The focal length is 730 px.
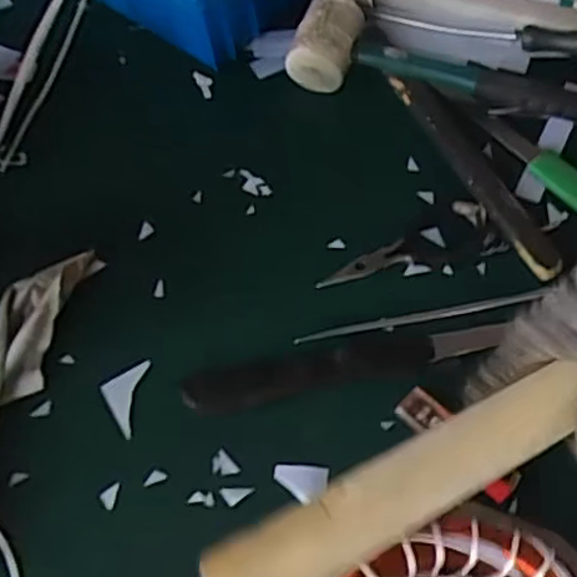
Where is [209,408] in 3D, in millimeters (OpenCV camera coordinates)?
(-46, 74, 467)

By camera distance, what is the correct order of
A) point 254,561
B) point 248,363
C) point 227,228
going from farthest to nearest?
1. point 227,228
2. point 248,363
3. point 254,561

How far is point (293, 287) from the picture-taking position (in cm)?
50.2

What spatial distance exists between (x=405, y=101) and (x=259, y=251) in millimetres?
166

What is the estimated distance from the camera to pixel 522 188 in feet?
1.723

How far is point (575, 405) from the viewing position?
296mm

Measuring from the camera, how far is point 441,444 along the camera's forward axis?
29.1 cm

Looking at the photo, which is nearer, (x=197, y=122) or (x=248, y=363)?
(x=248, y=363)

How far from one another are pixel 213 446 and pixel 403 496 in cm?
19.7

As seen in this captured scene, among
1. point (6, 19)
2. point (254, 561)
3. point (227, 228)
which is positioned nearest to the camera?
point (254, 561)

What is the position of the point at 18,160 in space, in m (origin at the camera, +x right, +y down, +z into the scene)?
(-0.193, -0.095, 0.574)

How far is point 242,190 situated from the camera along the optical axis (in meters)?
0.551

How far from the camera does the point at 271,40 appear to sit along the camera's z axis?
24.10 inches

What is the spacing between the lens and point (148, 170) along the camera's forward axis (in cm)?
56.3

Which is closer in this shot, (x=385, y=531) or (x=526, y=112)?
(x=385, y=531)

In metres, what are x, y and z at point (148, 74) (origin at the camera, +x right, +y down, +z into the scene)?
(-0.109, -0.173, 0.611)

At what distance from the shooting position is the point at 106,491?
0.453 metres

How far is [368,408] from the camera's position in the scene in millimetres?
460

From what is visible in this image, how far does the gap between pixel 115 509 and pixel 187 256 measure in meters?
0.172

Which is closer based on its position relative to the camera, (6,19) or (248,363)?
(248,363)

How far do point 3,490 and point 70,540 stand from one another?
0.163 ft

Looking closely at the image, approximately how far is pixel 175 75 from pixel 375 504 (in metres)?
0.430

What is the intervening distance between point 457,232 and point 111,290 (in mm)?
242
